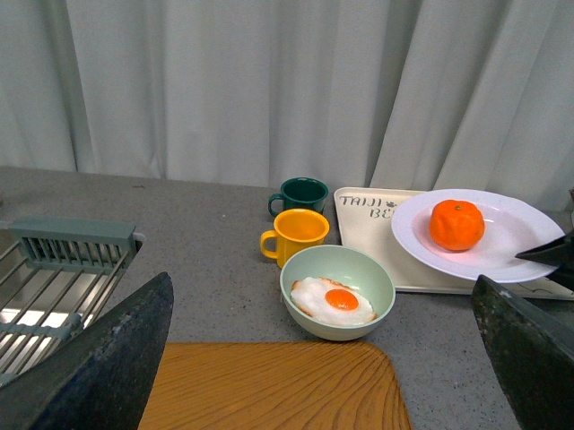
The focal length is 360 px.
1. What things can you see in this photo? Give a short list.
Two mugs, a bowl, a plate, a fried egg, an orange fruit, a cream tray, a wooden board, a slatted rack, a curtain
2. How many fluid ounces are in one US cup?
8 fluid ounces
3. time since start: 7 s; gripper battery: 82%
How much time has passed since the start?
7 s
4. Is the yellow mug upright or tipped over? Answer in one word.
Upright
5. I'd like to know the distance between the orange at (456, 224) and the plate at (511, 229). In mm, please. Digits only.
117
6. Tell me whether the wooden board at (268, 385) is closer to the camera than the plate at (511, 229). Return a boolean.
true
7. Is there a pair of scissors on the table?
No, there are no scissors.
